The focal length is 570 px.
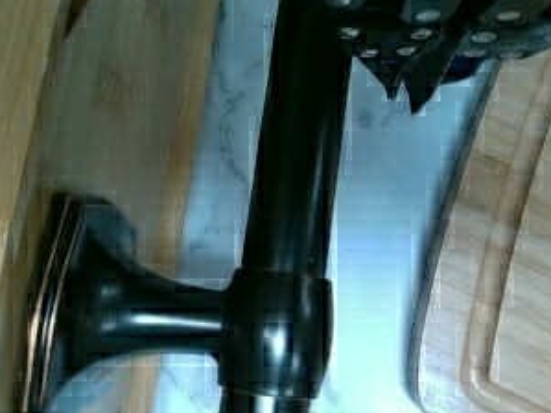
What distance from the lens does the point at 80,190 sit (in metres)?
0.130

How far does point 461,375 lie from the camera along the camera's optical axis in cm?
20.6

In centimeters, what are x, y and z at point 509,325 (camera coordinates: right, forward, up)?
(8.6, 20.7, -4.4)

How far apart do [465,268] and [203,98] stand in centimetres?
12.6

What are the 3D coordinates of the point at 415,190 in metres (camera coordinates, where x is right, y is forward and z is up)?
(0.057, 0.230, 0.006)

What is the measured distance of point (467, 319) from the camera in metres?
0.208

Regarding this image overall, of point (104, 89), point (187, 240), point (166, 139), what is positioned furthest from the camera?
point (187, 240)

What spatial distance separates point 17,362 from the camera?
10.9 centimetres

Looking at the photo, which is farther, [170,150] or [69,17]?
[170,150]

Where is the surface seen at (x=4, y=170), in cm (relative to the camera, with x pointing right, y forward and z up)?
(-4.6, 10.0, 0.6)

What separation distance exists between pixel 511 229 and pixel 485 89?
0.058 metres

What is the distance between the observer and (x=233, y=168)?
23.8 cm

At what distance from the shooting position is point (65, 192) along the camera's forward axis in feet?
0.403

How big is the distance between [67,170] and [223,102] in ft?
0.418

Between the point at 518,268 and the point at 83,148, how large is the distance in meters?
0.160

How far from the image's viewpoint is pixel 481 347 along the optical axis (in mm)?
207

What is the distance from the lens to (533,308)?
0.681ft

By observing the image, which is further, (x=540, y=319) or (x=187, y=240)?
(x=187, y=240)

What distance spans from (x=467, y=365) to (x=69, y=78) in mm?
166

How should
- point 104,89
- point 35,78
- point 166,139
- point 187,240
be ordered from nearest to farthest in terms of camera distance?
point 35,78 < point 104,89 < point 166,139 < point 187,240

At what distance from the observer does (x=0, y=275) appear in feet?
0.319
